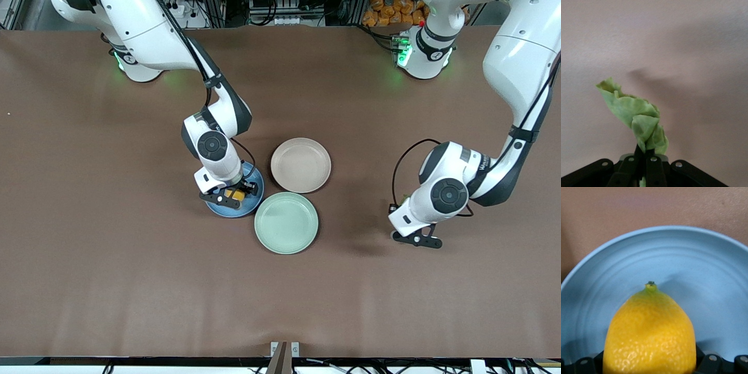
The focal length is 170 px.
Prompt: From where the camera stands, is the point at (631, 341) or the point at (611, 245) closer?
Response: The point at (631, 341).

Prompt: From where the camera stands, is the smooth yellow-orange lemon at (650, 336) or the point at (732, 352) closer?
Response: The smooth yellow-orange lemon at (650, 336).

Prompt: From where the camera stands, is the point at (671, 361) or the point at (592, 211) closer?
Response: The point at (671, 361).

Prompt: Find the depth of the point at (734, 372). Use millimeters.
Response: About 94 mm.

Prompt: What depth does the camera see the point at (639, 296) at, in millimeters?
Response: About 112 mm.

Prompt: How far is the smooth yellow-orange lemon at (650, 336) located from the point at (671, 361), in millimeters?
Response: About 17 mm.

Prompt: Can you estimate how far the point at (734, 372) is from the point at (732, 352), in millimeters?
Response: About 48 mm.

